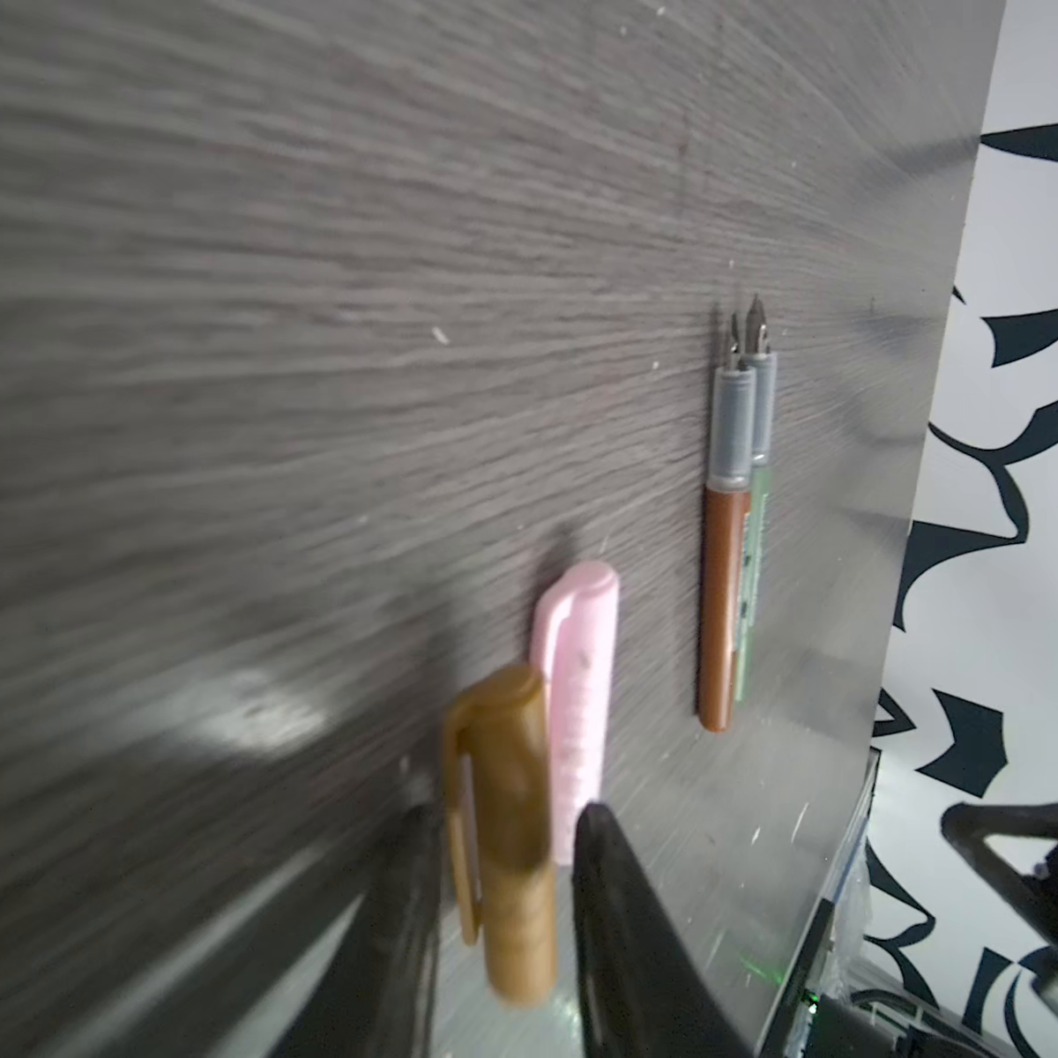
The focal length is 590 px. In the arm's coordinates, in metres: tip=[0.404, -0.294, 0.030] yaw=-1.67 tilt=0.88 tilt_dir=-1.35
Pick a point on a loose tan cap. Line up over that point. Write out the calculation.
Loose tan cap: at (502, 778)
Where the gripper would land: (499, 847)
Gap right in the image ≈ 0.001 m
Gap up in the image ≈ 0.011 m
Image right, in the arm's axes = (cos(yaw), sin(yaw)) = (cos(-1.67), sin(-1.67)) = (-0.099, -0.995)
Image up, in the arm's axes = (-sin(yaw), cos(yaw)) = (0.995, -0.099)
Move = gap right × image right + gap up × image up = 0.001 × (-0.099, -0.995) + 0.011 × (0.995, -0.099) = (0.011, -0.002) m
Target = tip + move = (0.404, -0.294) + (0.011, -0.002) = (0.415, -0.296) m
Length of the move = √(0.011² + (-0.002)²) = 0.011 m
Lined up to begin with (within 0.02 m)? 0.011 < 0.02, so yes
